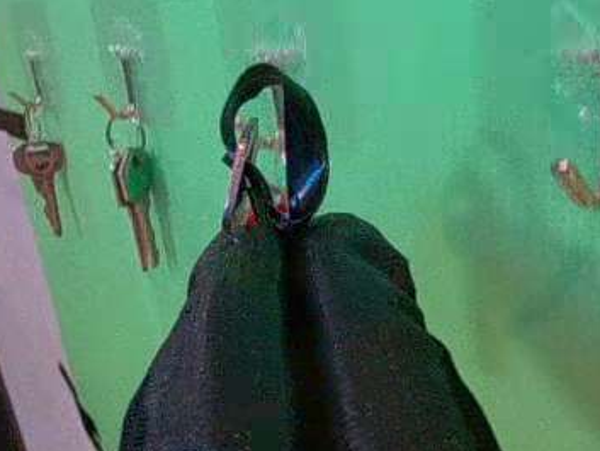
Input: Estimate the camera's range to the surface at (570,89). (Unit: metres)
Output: 0.107 metres.
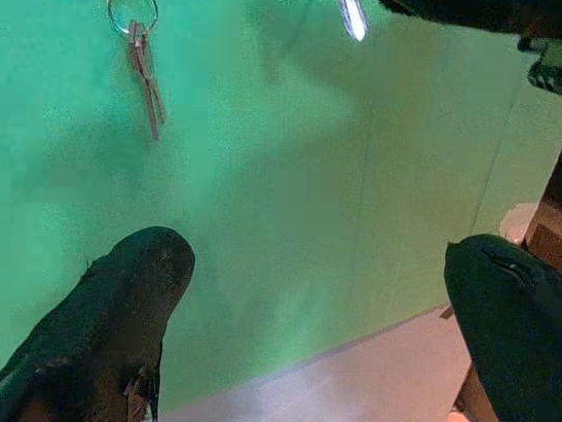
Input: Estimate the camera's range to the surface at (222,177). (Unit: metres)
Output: 0.219 metres.
